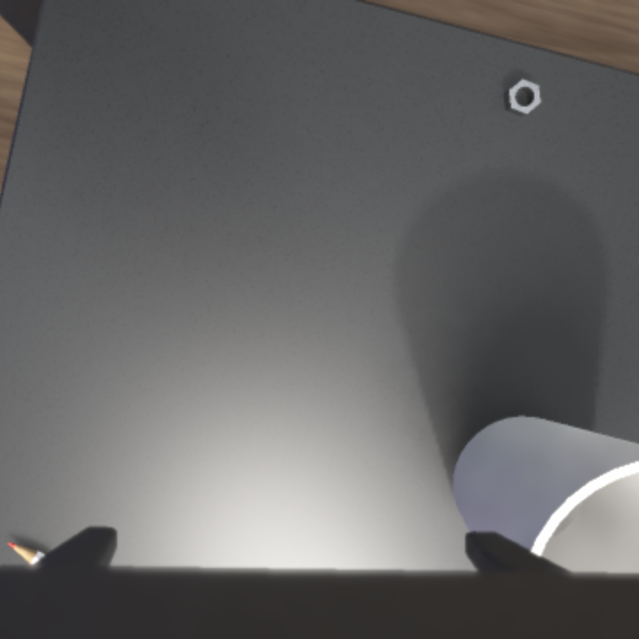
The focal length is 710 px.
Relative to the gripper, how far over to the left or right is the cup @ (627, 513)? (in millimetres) Estimate: 154mm right.
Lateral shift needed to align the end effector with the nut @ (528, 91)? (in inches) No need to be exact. Something like 5in right.
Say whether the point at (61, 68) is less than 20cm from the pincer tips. nope
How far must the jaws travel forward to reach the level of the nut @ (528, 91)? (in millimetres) 182mm ahead.
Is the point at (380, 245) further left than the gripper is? nope
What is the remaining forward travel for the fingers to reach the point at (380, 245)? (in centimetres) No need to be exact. Approximately 18cm.
